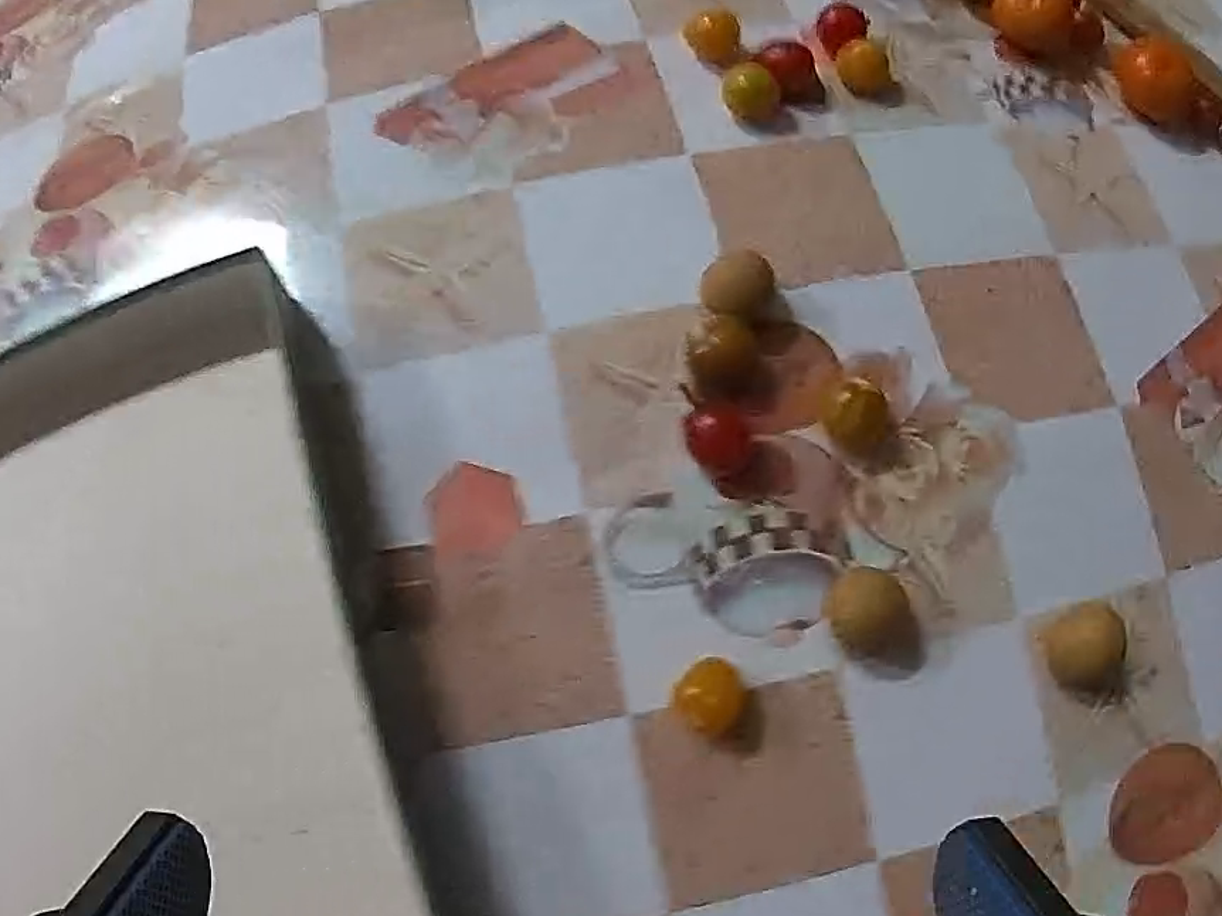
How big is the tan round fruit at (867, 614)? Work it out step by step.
Real span ≈ 2.6 cm
Endpoints: (867, 567), (867, 655)
Apparent span = 655 - 567 = 88 px
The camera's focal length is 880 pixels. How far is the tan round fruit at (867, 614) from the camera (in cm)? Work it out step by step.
Distance = focal length × real span / apparent span = 880 × 2.6 / 88 = 26.0 cm
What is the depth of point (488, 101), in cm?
30.5
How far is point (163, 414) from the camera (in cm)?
28.4
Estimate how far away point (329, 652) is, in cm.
26.4
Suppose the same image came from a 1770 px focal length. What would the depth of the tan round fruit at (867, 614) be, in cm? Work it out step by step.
Distance = focal length × real span / apparent span = 1770 × 2.6 / 88 = 52.3 cm
